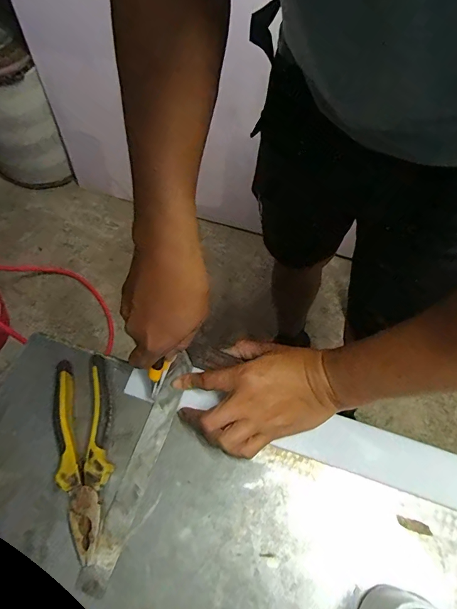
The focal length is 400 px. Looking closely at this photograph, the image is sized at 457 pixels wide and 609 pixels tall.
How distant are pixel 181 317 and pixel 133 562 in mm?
234

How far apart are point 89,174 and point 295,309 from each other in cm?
101.5

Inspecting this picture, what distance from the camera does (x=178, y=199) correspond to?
32.2 cm

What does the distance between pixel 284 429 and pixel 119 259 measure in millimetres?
1172

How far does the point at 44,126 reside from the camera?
1337mm

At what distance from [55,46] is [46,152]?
0.33 metres

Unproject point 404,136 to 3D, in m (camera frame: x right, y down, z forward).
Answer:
(0.140, -0.133, 0.314)

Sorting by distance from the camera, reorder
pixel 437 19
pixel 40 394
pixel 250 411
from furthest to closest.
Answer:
1. pixel 40 394
2. pixel 250 411
3. pixel 437 19

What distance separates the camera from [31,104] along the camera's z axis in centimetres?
127.7

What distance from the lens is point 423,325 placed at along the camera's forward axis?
0.32 metres

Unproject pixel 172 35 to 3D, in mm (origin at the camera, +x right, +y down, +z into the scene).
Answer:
(-39, -187, 274)

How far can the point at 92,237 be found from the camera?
147.7cm

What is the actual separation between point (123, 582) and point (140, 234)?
1.034 feet

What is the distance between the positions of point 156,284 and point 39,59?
125.0cm

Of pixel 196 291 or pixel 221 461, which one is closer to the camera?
pixel 196 291

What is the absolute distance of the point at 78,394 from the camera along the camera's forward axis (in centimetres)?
43.5

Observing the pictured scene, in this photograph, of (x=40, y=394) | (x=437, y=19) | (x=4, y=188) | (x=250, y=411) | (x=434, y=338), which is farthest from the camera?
(x=4, y=188)

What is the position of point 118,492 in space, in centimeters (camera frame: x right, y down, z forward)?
(-10.9, 18.6, 39.1)

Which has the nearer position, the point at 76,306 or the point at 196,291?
the point at 196,291

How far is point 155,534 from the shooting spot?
0.38 metres

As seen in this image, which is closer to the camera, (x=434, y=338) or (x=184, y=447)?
(x=434, y=338)

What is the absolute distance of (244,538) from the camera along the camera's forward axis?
1.236ft

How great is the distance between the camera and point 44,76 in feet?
4.10
